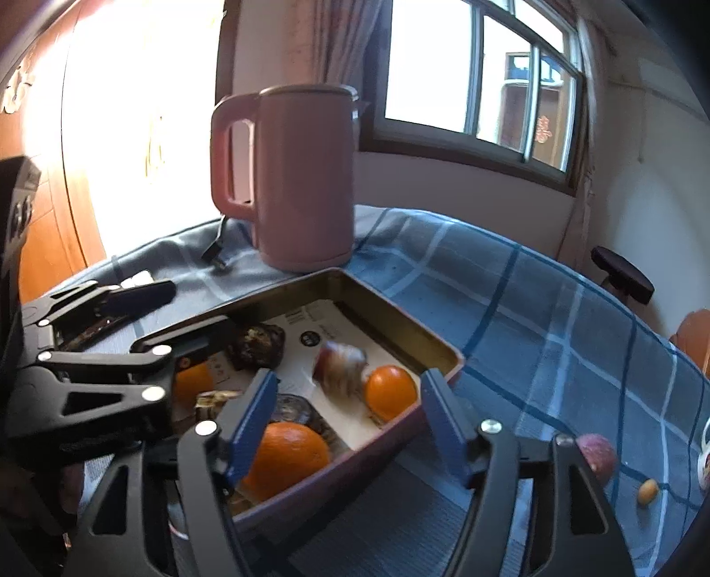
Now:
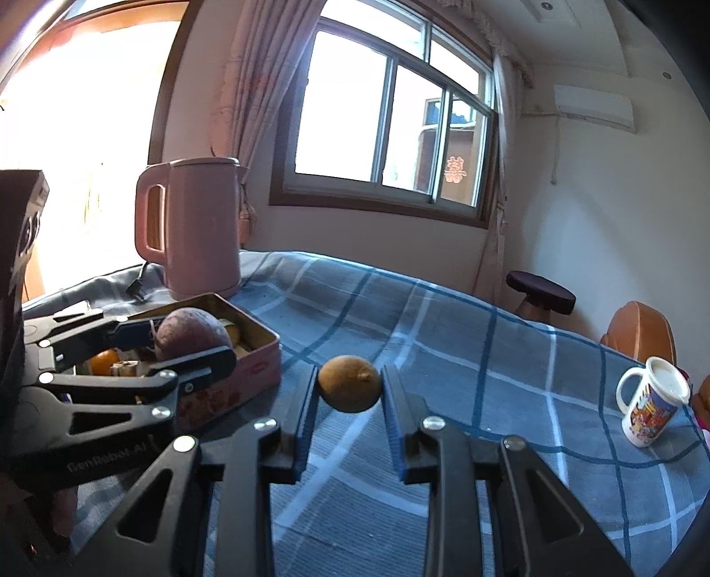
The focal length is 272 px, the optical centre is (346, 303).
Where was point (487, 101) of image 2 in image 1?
[574, 63]
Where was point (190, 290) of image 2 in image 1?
[290, 256]
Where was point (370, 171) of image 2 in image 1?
[463, 122]
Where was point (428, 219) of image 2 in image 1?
[521, 180]
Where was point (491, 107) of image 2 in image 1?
[578, 69]
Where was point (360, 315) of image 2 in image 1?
[513, 307]
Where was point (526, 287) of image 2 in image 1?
[611, 268]
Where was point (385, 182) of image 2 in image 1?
[478, 135]
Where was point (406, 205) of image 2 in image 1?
[500, 162]
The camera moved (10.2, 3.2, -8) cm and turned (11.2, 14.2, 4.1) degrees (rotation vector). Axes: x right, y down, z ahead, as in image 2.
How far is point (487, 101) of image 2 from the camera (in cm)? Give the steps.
In image 1: (574, 63)
Lens distortion: too large to triangulate
Depth ≈ 164.1 cm
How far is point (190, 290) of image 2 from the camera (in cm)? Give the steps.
In image 1: (290, 256)
Lens distortion: too large to triangulate
Depth ≈ 38.2 cm
